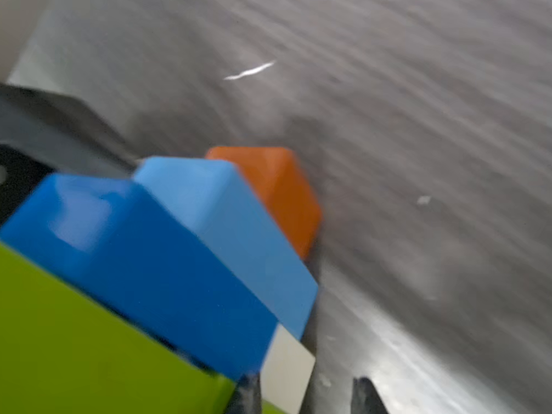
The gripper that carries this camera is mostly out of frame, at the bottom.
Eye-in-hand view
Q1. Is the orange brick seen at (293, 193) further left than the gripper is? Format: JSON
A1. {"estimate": true}

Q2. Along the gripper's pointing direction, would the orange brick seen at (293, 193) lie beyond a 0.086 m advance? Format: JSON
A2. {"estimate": false}

